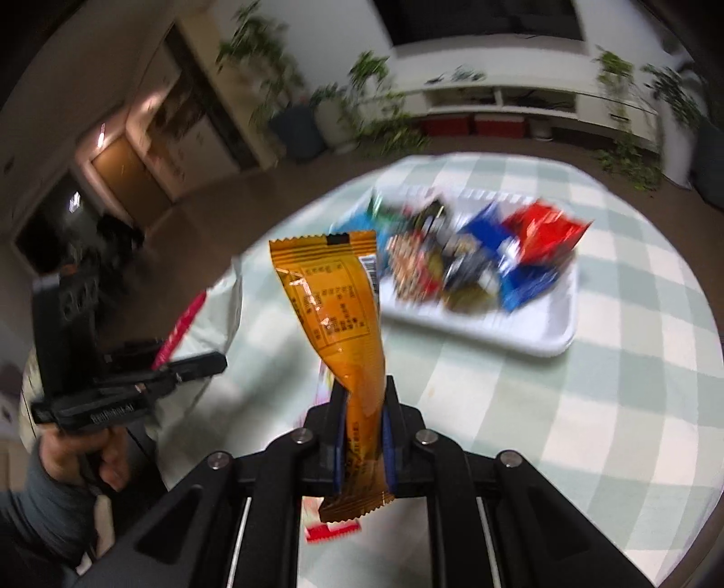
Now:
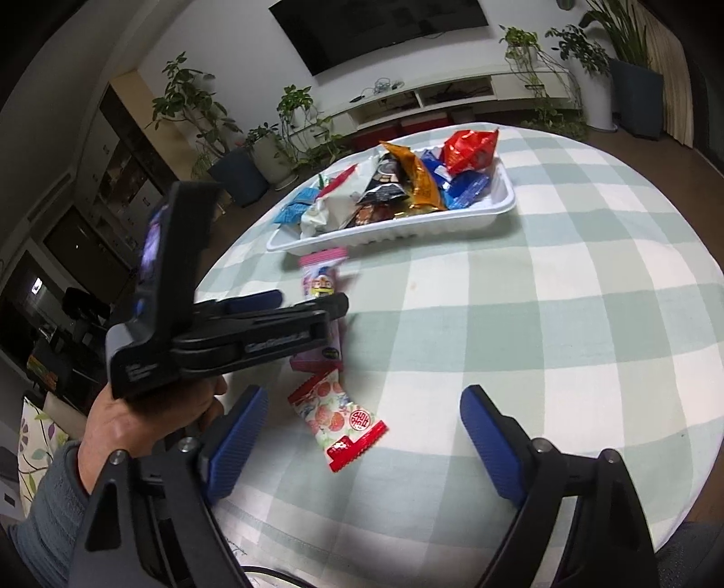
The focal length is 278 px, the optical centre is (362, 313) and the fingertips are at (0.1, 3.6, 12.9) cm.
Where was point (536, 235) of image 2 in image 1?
[576, 378]
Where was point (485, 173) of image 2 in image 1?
[555, 269]
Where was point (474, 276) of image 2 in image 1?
[493, 409]
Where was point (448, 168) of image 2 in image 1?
[516, 249]
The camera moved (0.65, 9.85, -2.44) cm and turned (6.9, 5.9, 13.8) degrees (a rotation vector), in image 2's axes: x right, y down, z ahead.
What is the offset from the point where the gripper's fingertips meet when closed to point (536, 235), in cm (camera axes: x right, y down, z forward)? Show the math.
In image 1: (576, 378)
Lens distortion: too large to triangulate
Estimated depth ≈ 20.1 cm
Right of the camera ≈ 15.2 cm
Down from the camera ≈ -6.8 cm
Offset = (right, down, depth) − fingertips = (15.2, -6.8, 20.1) − (0.1, 3.6, 12.9) = (15.1, -10.4, 7.2) cm
Would closing now pinch that exact spot? no
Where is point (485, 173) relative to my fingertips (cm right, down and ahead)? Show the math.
In image 1: (555, 269)
Lens distortion: too large to triangulate
Estimated depth ≈ 25.1 cm
Right of the camera ≈ 13.4 cm
Down from the camera ≈ -15.2 cm
Offset = (right, down, depth) − fingertips = (13.4, -15.2, 25.1) − (0.1, 3.6, 12.9) = (13.3, -18.8, 12.2) cm
Would closing now pinch that exact spot? no
